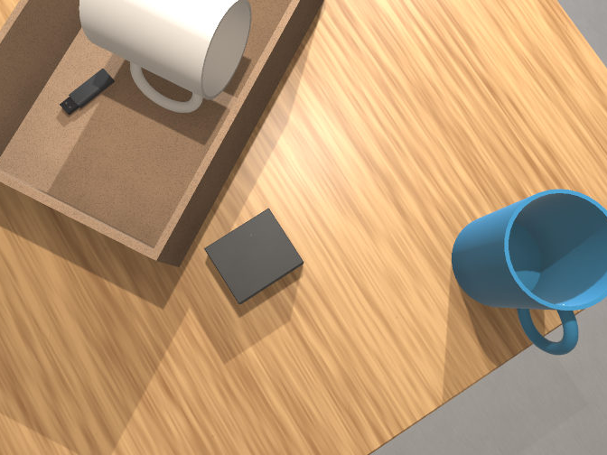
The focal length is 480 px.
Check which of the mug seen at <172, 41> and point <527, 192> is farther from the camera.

Point <527, 192>

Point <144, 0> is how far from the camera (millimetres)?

About 354 mm

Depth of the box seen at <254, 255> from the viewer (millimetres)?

About 410 mm

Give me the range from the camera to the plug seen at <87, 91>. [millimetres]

About 442 mm

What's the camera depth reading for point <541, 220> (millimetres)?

About 408 mm

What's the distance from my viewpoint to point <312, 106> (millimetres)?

About 458 mm

